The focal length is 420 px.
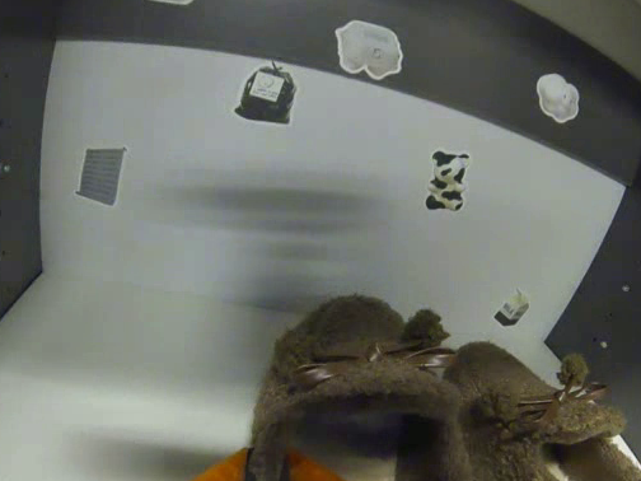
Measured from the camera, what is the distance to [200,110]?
9.37 inches

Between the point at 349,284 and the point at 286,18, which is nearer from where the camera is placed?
the point at 286,18

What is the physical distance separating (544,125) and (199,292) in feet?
1.004

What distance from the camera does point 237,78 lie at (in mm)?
233

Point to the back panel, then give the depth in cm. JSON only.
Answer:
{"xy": [266, 195], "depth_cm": 27.0}

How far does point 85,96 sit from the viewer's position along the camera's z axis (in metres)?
0.219

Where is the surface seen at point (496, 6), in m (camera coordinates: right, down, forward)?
(0.132, -0.191, 0.229)

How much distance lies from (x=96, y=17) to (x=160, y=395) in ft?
0.887

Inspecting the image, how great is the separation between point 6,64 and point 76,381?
208 millimetres

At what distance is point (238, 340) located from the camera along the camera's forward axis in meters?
0.267

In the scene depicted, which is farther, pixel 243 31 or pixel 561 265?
pixel 561 265

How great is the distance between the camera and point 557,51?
248 mm

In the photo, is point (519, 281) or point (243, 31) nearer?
point (243, 31)

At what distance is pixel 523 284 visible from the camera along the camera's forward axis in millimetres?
341

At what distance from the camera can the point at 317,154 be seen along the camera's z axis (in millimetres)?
263

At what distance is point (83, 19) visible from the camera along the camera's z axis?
0.195 m

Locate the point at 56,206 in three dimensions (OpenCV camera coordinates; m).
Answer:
(-0.185, -0.032, 0.246)

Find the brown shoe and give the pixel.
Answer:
[344,387]

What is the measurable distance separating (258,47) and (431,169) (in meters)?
0.148
